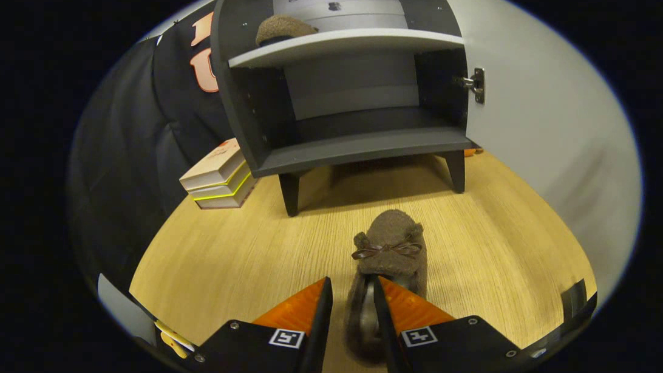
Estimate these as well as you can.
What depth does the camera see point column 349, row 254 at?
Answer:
239 mm
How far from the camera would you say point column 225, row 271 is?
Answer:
251 mm
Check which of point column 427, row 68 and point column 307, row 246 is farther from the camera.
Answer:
point column 427, row 68
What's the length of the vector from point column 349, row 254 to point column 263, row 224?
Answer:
169 mm
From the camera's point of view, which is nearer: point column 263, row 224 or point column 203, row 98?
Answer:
point column 263, row 224
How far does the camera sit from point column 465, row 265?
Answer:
181 mm
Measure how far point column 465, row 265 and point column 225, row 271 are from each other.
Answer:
340 mm
